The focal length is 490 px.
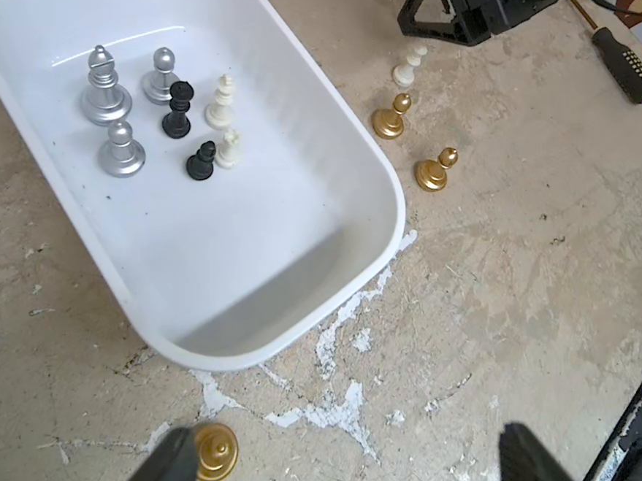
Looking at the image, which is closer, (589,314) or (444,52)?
(589,314)

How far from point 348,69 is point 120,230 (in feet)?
0.710

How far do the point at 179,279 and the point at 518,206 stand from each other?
0.273 metres

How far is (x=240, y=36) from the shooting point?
347 millimetres

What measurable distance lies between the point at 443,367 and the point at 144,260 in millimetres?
200

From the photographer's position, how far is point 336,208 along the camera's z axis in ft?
1.126

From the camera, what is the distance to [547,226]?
40.3 centimetres

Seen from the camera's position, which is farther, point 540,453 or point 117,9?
point 117,9

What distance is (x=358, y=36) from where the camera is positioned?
16.51 inches

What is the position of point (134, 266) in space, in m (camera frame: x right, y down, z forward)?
(-0.107, 0.012, 0.297)

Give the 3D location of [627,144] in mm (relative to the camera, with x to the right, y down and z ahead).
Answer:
(315, -93, 475)

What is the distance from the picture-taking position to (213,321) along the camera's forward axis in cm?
29.9

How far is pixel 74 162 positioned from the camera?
30.8 cm

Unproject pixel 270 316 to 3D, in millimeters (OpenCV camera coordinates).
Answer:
(-29, 41, 308)

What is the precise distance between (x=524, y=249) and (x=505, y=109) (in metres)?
0.134

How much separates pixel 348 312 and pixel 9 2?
0.850 feet

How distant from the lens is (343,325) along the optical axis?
324 mm

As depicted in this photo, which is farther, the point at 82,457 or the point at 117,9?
the point at 117,9

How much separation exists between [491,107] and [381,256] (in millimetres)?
239

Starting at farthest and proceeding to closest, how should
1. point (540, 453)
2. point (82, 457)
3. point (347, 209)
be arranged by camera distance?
point (347, 209)
point (82, 457)
point (540, 453)

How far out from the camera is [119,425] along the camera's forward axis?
0.892 feet

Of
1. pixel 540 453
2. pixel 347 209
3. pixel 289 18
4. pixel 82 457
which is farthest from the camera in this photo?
pixel 289 18

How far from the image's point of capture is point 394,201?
0.289 metres
